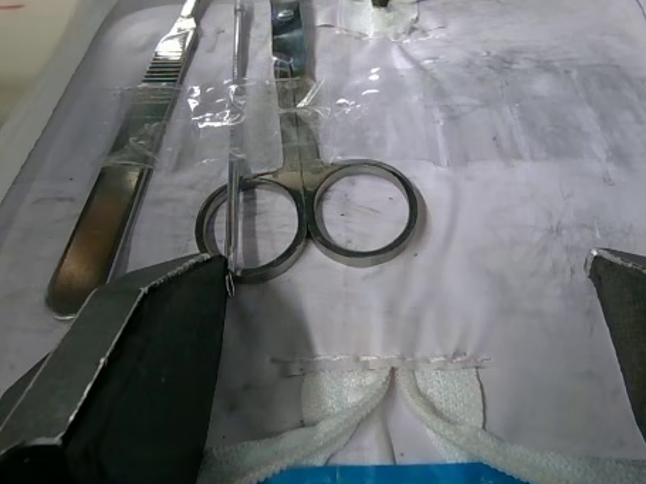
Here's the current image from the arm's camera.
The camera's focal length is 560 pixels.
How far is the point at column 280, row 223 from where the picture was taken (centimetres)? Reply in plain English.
The estimated depth of the point at column 280, row 223 from the camera is 11.2 cm.
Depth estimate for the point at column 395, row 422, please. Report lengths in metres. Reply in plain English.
The point at column 395, row 422 sits 0.085 m from the camera.
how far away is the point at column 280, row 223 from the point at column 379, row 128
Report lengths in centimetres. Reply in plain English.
The estimated distance from the point at column 280, row 223 to the point at column 379, row 128 is 3.5 cm.
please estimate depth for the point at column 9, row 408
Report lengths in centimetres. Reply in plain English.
The distance from the camera to the point at column 9, row 408 is 6.0 cm.
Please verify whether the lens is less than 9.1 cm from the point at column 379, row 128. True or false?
false
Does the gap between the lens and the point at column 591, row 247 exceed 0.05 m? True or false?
true
